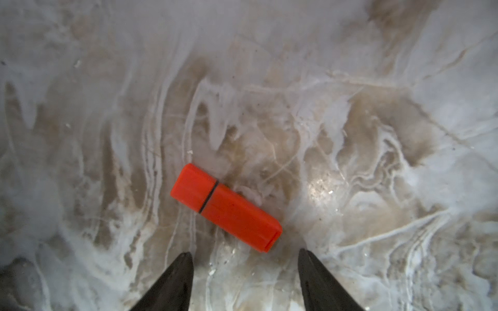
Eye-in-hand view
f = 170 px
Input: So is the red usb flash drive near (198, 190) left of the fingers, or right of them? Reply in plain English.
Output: My answer: left.
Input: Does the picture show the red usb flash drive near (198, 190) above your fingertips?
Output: Yes.
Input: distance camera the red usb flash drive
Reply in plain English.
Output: That's 8.0 centimeters.
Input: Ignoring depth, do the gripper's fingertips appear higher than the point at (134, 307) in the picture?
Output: Yes.
